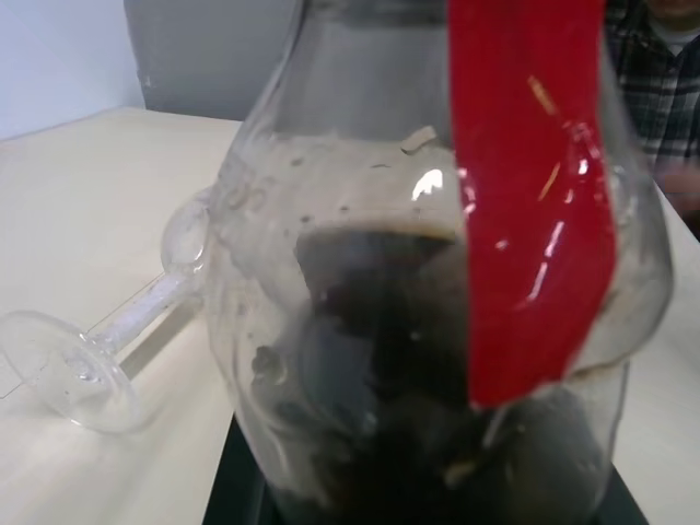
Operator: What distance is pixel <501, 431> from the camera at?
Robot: 6.1 centimetres
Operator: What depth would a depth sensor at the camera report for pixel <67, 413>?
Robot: 20.3 centimetres
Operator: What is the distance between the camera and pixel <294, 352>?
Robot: 13.0 centimetres
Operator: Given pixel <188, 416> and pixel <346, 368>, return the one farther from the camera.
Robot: pixel <188, 416>
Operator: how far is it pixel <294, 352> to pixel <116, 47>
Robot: 76.7 centimetres
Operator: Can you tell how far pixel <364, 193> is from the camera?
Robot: 18.8 centimetres
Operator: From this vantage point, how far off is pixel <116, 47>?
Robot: 68.9 centimetres
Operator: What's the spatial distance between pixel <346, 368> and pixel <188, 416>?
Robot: 14.4 centimetres
